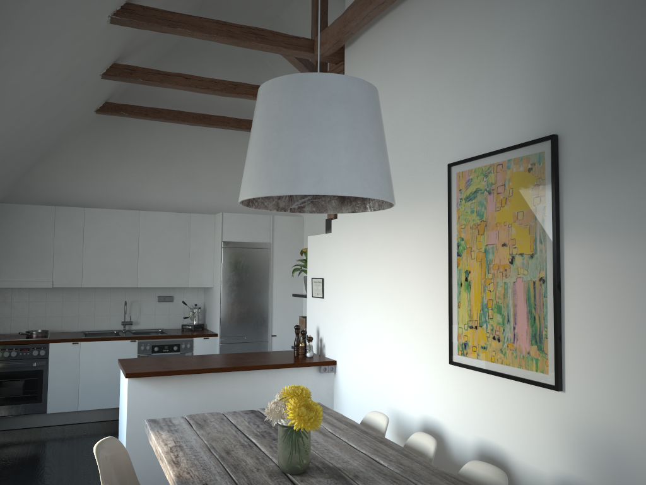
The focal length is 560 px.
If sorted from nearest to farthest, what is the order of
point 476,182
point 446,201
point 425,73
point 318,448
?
point 318,448 → point 476,182 → point 446,201 → point 425,73

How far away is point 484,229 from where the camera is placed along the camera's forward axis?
9.93 ft

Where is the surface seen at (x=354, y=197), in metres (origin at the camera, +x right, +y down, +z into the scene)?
(0.16, -0.22, 2.78)

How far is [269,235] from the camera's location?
6956 mm

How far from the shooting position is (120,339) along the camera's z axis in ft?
20.3

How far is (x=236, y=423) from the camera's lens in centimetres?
322

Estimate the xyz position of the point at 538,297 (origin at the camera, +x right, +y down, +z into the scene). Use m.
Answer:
(1.03, 0.26, 2.67)

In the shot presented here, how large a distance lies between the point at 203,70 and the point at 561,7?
568 cm

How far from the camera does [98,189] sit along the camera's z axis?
687 centimetres

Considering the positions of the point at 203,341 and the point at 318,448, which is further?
the point at 203,341

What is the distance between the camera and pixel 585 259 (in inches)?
96.9

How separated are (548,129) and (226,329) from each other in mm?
4825

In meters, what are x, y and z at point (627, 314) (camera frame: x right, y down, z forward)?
(1.23, 0.29, 2.27)

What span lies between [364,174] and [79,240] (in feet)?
16.5

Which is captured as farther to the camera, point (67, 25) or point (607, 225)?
point (67, 25)

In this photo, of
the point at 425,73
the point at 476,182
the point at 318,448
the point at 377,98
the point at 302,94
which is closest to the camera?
the point at 302,94

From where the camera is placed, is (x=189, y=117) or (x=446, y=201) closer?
(x=446, y=201)

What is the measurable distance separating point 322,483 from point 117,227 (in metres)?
4.97

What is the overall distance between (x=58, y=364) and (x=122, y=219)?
68.3 inches

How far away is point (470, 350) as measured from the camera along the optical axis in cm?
311

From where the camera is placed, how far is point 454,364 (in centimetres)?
323

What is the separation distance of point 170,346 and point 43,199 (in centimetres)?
231

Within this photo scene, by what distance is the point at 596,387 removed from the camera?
7.83 feet
